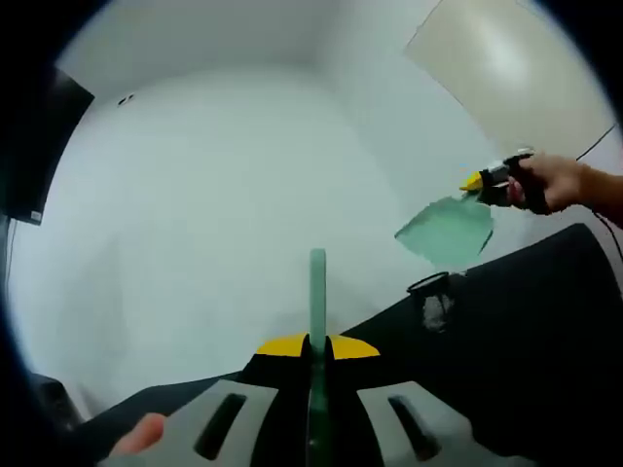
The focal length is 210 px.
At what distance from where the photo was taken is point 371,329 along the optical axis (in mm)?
520

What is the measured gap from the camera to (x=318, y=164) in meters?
0.786

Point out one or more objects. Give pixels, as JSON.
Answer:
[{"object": "dustpan", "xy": [446, 230]}, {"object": "broom handle", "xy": [317, 292]}, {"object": "black table", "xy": [545, 321]}, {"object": "small bin", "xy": [431, 299]}]

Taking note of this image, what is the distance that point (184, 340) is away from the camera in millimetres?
461

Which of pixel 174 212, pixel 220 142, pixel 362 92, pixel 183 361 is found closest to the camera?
pixel 183 361

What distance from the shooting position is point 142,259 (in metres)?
0.479

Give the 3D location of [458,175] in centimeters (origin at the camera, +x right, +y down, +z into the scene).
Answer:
(50.9, -23.5, 59.6)

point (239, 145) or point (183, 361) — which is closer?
point (183, 361)

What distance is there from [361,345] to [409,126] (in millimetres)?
899

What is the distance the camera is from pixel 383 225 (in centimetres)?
78.8

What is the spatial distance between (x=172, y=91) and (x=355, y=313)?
4.584 ft

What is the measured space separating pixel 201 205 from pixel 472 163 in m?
0.932

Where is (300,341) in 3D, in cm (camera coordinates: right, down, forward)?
(-0.9, 5.2, 9.7)

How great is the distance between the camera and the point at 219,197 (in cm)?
62.8

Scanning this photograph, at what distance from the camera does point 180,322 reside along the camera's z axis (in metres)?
0.474

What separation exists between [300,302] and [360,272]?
233 mm

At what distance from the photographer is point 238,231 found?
2.018 feet

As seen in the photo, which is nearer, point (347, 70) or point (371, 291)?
point (371, 291)
